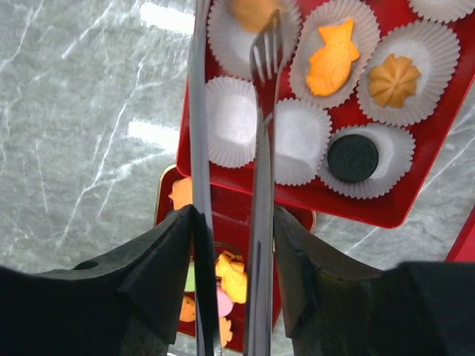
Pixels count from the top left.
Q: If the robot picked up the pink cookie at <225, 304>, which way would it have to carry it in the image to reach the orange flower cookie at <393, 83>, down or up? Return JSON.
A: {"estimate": "up"}
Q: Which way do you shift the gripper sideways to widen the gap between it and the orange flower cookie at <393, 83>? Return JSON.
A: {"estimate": "left"}
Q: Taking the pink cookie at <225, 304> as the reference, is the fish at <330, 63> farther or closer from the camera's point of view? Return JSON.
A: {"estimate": "closer"}
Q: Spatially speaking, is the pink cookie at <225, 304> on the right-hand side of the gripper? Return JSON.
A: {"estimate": false}
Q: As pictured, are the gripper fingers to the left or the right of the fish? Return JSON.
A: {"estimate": "left"}
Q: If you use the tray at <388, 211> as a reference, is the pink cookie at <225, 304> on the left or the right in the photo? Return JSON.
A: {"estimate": "left"}
